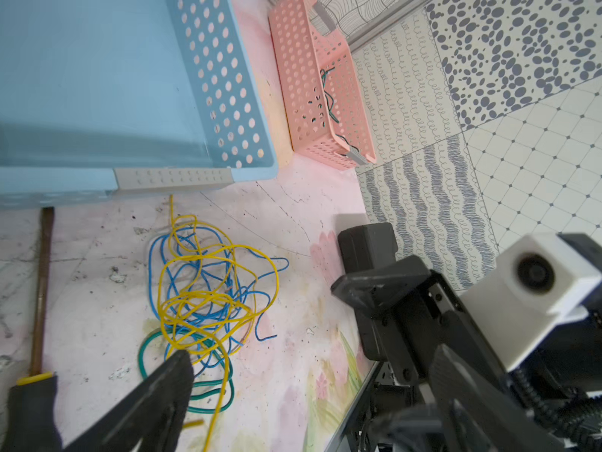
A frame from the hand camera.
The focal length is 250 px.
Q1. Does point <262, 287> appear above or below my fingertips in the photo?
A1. Above

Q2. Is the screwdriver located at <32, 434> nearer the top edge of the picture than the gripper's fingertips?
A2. No

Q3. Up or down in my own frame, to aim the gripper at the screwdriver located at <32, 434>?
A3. Down

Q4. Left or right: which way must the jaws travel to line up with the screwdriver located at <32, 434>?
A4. Left

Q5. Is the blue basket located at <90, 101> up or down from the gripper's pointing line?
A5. Up

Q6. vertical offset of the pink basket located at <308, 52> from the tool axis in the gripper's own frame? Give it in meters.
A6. Up: 0.130 m

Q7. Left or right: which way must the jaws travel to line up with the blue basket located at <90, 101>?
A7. Left

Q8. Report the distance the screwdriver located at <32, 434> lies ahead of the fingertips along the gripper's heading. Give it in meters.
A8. About 0.007 m

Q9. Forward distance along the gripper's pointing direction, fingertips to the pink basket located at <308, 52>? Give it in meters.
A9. About 0.430 m

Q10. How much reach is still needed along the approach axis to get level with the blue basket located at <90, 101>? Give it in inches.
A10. About 6.2 in

